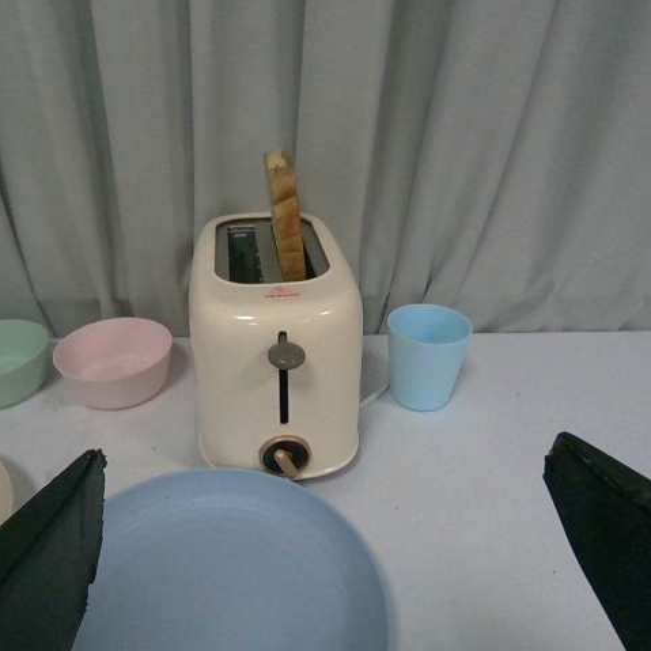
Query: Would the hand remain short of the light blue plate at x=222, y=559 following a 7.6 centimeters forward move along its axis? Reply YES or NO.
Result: YES.
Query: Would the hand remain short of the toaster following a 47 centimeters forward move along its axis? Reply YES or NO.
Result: NO.
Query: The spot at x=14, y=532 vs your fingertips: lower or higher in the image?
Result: Lower.
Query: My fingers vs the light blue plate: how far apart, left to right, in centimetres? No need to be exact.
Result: left: 3
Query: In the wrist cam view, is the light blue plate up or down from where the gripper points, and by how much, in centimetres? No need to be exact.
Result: down: 25
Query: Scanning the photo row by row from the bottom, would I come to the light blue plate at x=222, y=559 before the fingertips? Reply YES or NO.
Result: YES.
